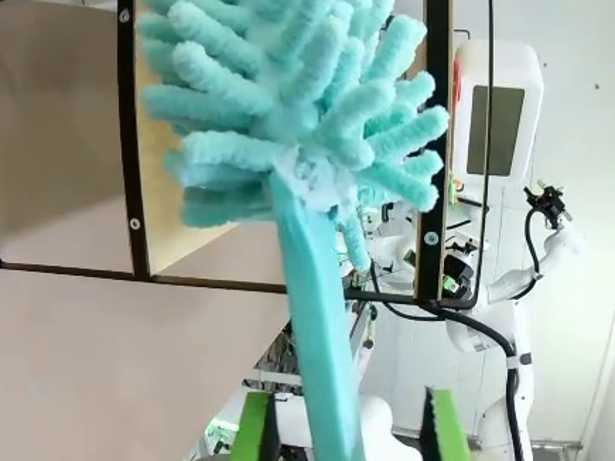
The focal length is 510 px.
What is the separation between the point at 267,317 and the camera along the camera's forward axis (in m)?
1.02

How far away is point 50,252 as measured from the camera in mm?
431

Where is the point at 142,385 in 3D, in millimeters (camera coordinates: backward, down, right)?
(-585, 186, -204)

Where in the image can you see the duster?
(294,68)

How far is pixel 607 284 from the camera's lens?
10.606ft

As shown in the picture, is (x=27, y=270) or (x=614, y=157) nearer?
(x=27, y=270)

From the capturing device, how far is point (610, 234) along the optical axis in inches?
124.39

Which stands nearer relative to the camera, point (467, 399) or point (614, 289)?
point (614, 289)

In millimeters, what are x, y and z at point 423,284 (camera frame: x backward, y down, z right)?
(-269, 29, 62)

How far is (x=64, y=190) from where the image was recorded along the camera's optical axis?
1.464 feet

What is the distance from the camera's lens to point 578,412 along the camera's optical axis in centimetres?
349.9

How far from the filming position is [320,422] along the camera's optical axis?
120mm

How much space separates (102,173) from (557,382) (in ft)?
12.72

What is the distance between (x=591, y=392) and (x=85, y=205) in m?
4.03

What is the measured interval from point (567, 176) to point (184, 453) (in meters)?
3.23

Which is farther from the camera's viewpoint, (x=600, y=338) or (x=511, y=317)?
(x=600, y=338)

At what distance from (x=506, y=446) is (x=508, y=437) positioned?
19 millimetres

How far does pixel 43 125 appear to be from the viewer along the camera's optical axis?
1.348 ft
